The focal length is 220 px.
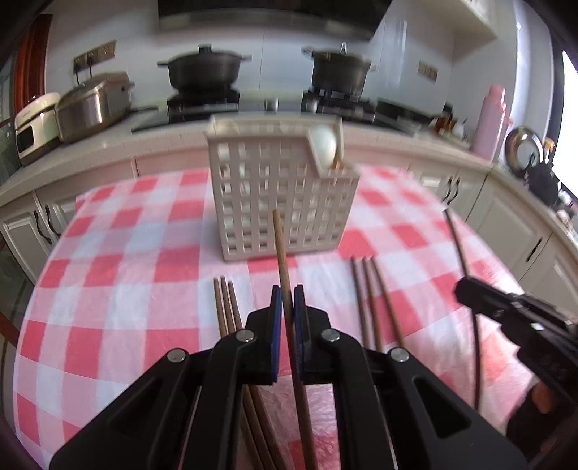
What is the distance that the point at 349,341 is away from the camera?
0.250ft

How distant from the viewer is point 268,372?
0.067 metres

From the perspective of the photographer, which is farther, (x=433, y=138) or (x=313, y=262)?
(x=433, y=138)

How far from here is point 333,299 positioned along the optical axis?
8.76 inches

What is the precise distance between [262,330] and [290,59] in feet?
3.513

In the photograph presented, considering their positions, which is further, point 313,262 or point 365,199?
point 365,199

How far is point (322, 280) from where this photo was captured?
241 mm

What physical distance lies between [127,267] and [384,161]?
612 mm

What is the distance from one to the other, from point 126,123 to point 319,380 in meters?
0.804

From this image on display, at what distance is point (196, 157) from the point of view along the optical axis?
418 millimetres

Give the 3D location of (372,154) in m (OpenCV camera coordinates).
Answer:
(0.219, -0.216, 0.519)

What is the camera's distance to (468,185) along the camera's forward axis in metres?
0.730

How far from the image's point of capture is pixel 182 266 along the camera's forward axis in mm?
237

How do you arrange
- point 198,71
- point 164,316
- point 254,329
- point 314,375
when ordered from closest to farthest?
point 314,375, point 254,329, point 164,316, point 198,71

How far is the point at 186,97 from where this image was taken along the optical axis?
49.5cm

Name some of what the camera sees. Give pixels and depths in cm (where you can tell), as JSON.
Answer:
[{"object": "pink flask", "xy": [491, 123]}, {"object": "white perforated basket", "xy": [282, 195], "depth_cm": 20.6}, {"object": "brown wooden chopstick", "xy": [282, 253], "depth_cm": 15.0}]

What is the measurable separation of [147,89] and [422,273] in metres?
1.133

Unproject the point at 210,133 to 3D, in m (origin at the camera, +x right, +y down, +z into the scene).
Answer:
(-0.060, -0.081, 0.152)
